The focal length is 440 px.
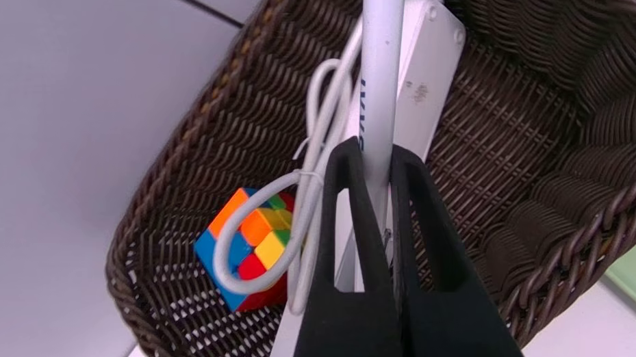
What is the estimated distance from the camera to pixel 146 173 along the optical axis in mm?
275

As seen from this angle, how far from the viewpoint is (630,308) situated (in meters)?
0.231

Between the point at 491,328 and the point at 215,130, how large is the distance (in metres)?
0.219

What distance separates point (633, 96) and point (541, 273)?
0.090 m

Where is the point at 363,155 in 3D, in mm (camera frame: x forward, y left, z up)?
(118, -13, 6)

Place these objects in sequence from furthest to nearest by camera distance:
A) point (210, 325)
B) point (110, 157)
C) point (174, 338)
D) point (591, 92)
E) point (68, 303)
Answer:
point (68, 303) > point (210, 325) > point (174, 338) > point (110, 157) > point (591, 92)

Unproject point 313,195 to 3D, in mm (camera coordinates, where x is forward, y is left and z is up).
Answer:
(240, 2, -9)

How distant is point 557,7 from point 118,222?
28.0 cm

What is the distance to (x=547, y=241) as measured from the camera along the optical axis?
0.181 m

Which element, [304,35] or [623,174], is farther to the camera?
[304,35]

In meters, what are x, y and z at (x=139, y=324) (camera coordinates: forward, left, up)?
(0.275, 0.108, -0.089)

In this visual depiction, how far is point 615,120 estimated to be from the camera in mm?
200

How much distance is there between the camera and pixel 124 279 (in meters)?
0.286

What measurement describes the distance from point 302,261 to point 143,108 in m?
0.118

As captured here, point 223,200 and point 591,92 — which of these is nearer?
point 591,92

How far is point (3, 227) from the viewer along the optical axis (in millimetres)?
240

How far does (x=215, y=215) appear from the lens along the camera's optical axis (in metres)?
0.317

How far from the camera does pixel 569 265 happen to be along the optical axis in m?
0.161

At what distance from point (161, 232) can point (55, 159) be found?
0.088 metres

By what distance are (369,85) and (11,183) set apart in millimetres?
202

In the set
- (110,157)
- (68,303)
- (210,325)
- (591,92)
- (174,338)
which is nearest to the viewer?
(591,92)

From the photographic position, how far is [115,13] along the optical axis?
0.633ft

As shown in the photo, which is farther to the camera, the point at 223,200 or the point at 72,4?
the point at 223,200
